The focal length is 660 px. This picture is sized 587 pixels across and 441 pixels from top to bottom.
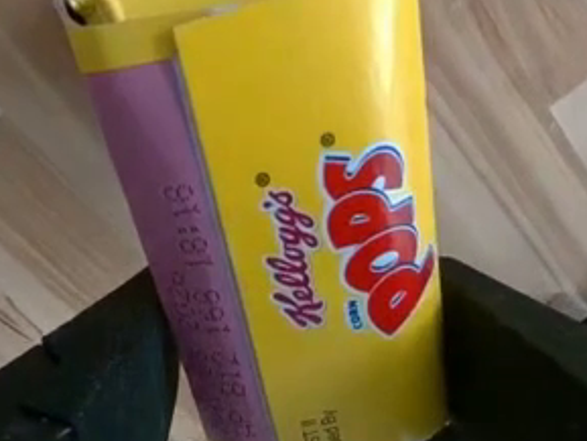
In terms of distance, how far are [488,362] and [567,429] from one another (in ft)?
0.054

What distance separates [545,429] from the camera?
0.074 meters

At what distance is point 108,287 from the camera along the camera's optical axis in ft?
0.716

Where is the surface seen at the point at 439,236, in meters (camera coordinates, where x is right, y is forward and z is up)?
(0.051, 0.235, -0.005)

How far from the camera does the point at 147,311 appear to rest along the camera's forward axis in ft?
0.278

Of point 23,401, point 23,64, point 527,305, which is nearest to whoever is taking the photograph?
point 23,401

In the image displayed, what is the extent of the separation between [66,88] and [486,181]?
141mm

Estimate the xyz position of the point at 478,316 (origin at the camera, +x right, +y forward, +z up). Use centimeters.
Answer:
(2.4, 8.8, -1.2)

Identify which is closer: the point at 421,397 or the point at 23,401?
the point at 23,401

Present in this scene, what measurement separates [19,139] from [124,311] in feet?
0.423

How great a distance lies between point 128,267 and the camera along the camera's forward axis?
0.711 ft

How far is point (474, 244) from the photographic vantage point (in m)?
0.239

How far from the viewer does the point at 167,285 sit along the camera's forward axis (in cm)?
8.5

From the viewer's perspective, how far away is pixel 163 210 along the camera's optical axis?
0.078 meters

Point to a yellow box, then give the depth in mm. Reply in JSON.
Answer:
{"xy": [299, 192], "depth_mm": 77}

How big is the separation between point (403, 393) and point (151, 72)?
0.177 feet

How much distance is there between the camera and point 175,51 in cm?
6.9

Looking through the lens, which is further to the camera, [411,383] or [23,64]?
[23,64]
